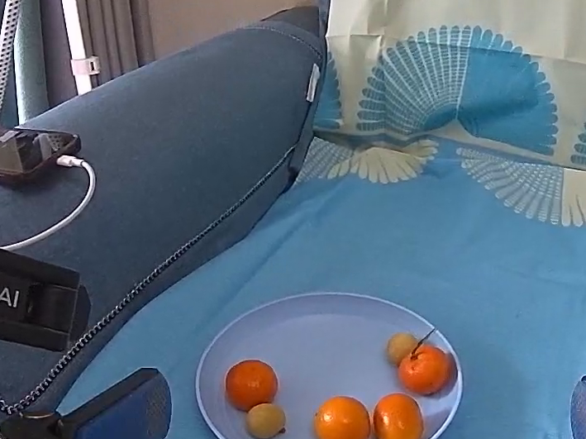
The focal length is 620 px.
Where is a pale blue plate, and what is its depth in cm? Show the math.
Pixel: (321, 343)
Edges: (196, 387), (461, 387)
Apparent size = 461 - 196 = 265 px
Real size ≈ 19.9 cm
Distance = focal length × real size / apparent size = 620 × 19.9 / 265 = 46.6 cm
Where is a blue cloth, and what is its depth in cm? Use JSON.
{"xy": [541, 295], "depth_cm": 57.8}
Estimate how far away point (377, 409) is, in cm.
42.2
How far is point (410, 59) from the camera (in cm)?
78.2
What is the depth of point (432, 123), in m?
0.81
